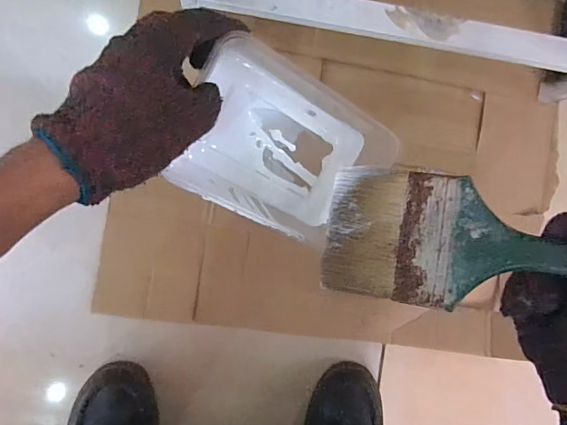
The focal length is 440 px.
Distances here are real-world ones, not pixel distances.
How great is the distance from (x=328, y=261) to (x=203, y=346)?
0.290 m

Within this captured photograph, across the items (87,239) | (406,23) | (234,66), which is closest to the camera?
(234,66)

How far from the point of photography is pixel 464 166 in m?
0.572

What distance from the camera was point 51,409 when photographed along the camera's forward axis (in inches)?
20.96

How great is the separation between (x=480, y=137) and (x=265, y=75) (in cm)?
35.4

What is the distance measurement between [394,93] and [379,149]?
221mm

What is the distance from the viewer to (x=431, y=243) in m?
0.312

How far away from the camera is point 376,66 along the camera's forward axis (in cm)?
56.4

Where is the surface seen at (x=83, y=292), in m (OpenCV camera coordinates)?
(-0.237, 0.095, 0.533)

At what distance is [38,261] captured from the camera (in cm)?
52.0

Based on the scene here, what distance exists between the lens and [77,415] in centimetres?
50.2

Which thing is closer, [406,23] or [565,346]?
[565,346]

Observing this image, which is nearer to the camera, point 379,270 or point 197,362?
point 379,270

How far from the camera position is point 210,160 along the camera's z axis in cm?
36.5

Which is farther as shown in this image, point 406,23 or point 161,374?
point 161,374

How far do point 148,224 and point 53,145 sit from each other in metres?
0.310

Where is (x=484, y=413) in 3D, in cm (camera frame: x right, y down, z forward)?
(26.8, 26.9, 57.3)

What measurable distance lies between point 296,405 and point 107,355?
24.3 centimetres

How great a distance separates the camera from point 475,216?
1.007 feet

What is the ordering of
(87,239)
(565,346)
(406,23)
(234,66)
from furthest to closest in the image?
(87,239) → (406,23) → (234,66) → (565,346)

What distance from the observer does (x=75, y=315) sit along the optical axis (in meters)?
0.534

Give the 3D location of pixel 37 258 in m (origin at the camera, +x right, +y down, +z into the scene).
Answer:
(-0.283, 0.053, 0.519)

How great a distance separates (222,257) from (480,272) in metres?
0.330
